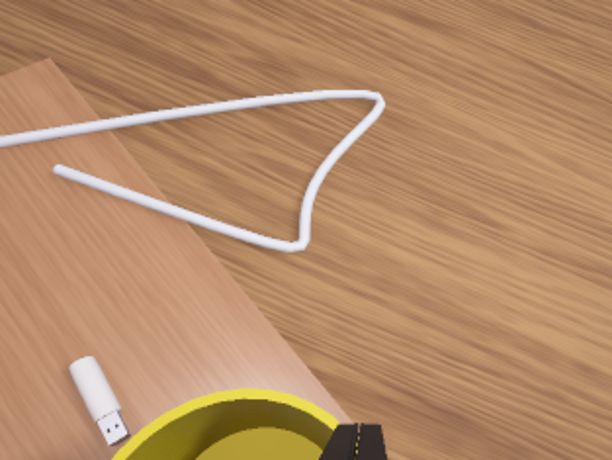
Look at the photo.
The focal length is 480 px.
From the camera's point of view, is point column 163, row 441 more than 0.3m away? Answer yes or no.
No
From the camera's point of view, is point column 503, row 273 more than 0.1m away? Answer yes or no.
Yes
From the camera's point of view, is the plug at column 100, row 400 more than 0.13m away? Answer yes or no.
Yes
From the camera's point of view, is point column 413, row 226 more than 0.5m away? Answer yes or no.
No
